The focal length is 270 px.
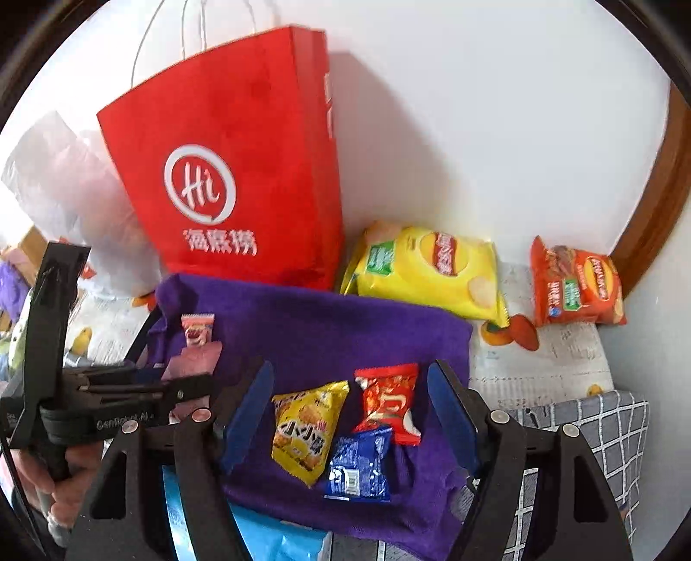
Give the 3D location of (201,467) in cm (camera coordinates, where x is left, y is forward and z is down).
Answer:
(3.9, 4.9, 4.5)

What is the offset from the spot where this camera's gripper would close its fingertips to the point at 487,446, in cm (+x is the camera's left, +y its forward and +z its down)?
(-4.0, -6.7, 0.9)

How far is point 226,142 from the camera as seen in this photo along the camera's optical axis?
0.160 m

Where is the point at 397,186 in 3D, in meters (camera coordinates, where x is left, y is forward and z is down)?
(-0.055, 0.289, -0.124)

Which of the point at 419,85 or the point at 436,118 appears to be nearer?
the point at 419,85

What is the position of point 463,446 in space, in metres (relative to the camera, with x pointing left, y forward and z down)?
(-0.036, 0.069, 0.049)

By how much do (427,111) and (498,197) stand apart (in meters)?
0.137

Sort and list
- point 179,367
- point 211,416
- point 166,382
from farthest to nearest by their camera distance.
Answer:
point 179,367 > point 166,382 > point 211,416

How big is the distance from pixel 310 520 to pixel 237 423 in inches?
5.03

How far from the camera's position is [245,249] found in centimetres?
24.5

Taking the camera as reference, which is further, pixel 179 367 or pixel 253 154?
pixel 179 367

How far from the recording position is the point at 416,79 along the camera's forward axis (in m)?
0.190

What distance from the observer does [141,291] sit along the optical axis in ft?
1.003

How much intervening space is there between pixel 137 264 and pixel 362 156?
32.6 centimetres

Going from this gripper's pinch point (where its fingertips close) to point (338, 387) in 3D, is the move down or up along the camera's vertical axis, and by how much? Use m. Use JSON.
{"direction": "down", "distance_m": 0.039}

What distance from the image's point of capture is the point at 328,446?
0.579ft

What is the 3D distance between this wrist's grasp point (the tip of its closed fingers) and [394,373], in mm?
103

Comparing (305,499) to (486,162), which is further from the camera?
(486,162)

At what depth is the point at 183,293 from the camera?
0.285 metres

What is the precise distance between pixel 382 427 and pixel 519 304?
0.787 feet

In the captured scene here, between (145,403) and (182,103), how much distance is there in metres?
0.206

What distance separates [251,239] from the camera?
9.23 inches

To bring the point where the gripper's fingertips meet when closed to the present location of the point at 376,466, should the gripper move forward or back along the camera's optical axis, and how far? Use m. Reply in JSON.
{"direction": "forward", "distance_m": 0.037}

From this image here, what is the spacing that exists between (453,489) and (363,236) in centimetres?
27.7

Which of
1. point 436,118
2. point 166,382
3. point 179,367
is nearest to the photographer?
point 166,382

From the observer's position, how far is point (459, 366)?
0.707 feet

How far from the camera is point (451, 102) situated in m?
0.202
